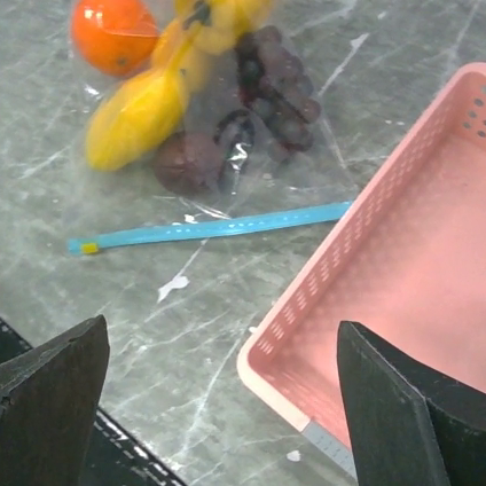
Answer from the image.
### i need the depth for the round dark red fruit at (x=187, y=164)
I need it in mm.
It's roughly 422 mm from the lens.

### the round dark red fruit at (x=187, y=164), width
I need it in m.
Maybe 0.063 m.

